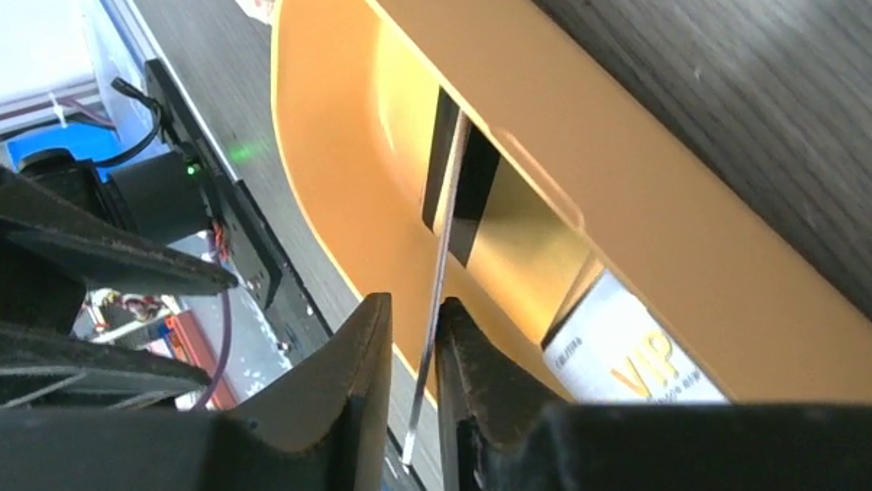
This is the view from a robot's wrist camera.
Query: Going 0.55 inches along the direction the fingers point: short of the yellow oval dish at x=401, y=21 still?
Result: yes
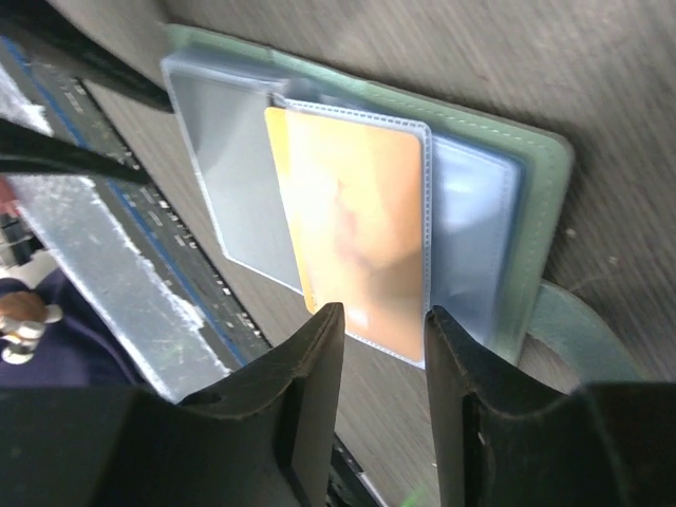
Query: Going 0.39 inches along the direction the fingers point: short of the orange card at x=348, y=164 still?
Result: yes
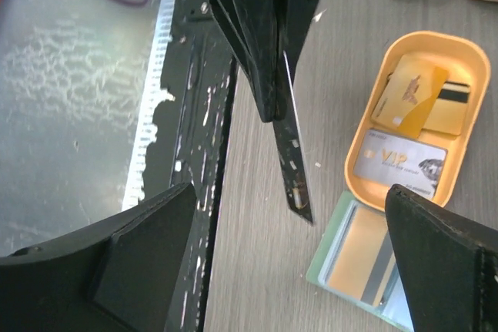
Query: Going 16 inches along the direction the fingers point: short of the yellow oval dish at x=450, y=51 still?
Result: no
